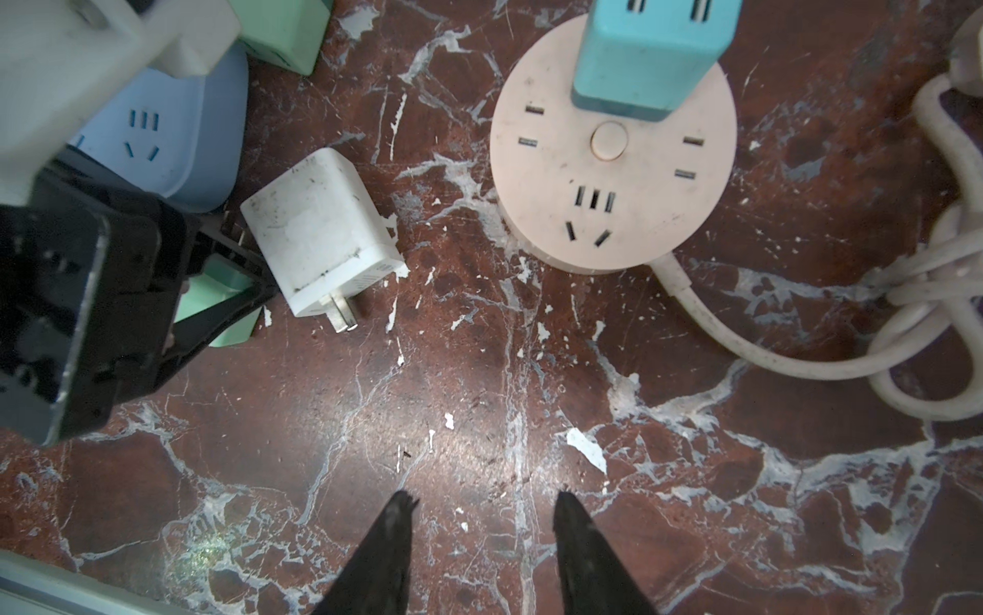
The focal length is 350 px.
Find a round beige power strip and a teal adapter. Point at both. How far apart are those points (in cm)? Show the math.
Round beige power strip: pixel (612, 176), depth ~ 14.6 cm
Teal adapter: pixel (654, 53), depth ~ 10.5 cm
Offset across the image ~ 2.0 cm
Depth offset = 14.6 - 10.5 = 4.1 cm
Distance = sqrt(offset across the image**2 + depth offset**2) = sqrt(2.0**2 + 4.1**2) = 4.6 cm
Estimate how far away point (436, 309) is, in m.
0.187
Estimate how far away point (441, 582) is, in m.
0.194
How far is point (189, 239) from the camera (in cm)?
11.6
